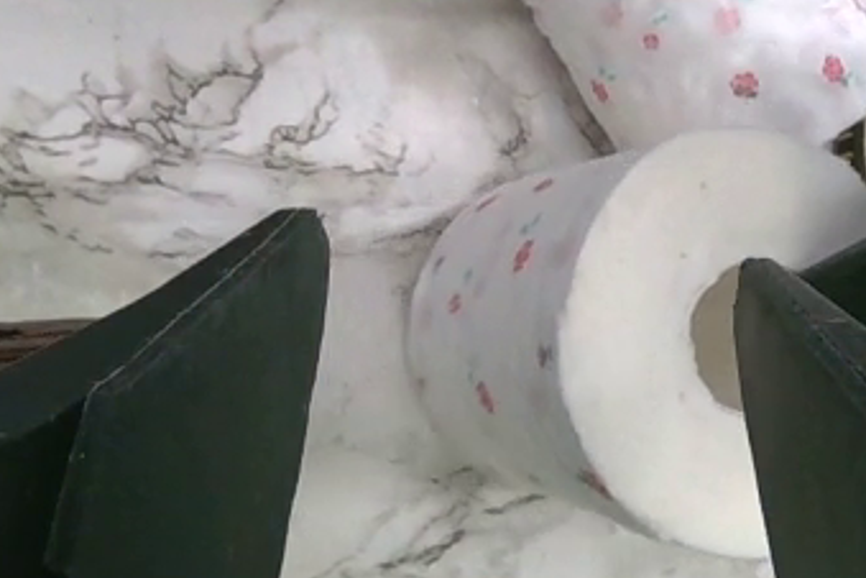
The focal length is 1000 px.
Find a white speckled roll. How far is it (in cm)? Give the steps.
Location: (573, 343)
Edge pixels: (563, 494), (695, 134)
Span in the image = √((695 − 563)² + (494 − 134)²) = 383 px
Real span ≈ 9.5 cm
Depth = focal length × real span / span in the image = 1000 × 9.5 / 383 = 24.8 cm
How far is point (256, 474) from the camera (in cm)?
11.8
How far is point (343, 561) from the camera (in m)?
0.293
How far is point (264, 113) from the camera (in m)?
0.320
